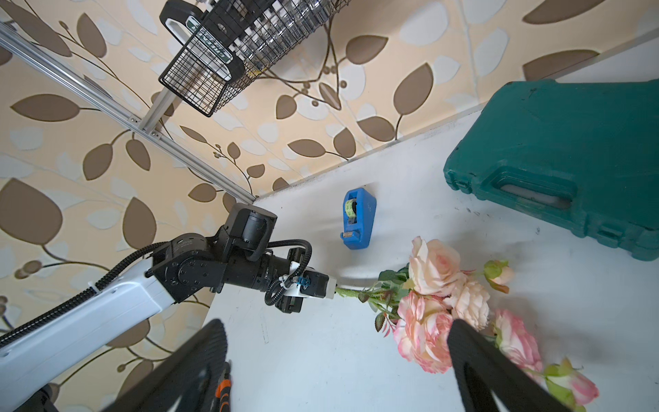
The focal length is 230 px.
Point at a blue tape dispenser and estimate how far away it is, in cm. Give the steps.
Pixel: (360, 202)
Edges: (343, 217), (374, 220)
Apparent size = √((374 − 343)² + (220 − 217)²) = 31 px
Real size ≈ 6.5 cm
Distance from the camera = focal length × real size / apparent size = 230 × 6.5 / 31 = 48.2 cm
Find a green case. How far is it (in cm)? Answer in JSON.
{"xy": [559, 145], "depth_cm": 28.8}
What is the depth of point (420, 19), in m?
0.40
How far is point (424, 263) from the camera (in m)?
0.26
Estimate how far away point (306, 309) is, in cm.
49.8
